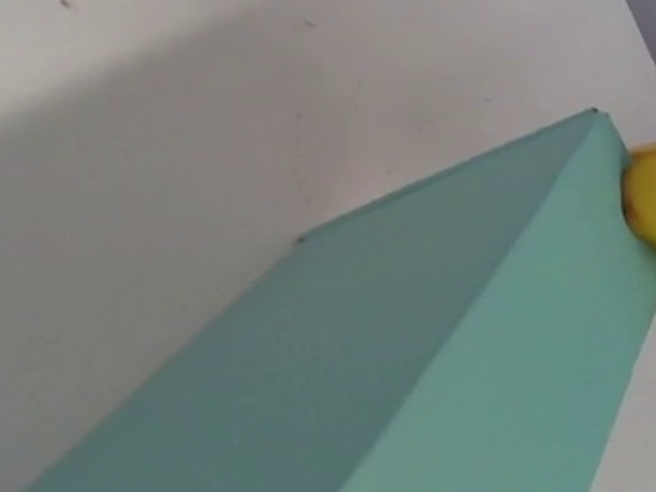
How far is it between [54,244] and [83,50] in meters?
0.058

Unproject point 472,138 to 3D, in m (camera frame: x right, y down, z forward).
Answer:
(0.061, -0.045, 0.351)

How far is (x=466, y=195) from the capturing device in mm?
193

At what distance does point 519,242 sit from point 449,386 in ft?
0.122

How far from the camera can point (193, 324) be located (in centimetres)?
21.4

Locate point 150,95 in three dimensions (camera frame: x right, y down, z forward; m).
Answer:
(-0.050, -0.043, 0.227)

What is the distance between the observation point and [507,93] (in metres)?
0.387

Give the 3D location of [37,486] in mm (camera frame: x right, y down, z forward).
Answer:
(-62, 51, 165)

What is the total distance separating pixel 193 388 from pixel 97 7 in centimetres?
11.6

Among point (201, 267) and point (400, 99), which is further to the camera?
point (400, 99)

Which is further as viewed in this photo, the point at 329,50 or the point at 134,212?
the point at 329,50

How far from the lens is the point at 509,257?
0.143 meters

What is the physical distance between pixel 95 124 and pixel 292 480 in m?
0.133

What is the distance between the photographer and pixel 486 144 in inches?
14.09

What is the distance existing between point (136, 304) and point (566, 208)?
4.20 inches

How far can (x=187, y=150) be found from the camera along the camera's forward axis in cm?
23.1

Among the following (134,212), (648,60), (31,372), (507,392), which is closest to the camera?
(507,392)

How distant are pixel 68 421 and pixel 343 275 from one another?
0.236 feet

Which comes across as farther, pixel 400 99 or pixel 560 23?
pixel 560 23

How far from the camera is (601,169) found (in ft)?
0.572

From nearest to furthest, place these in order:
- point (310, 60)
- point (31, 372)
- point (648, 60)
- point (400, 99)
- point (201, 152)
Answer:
1. point (31, 372)
2. point (201, 152)
3. point (310, 60)
4. point (400, 99)
5. point (648, 60)

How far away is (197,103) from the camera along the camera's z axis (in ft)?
0.787

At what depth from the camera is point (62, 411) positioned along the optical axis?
0.589ft
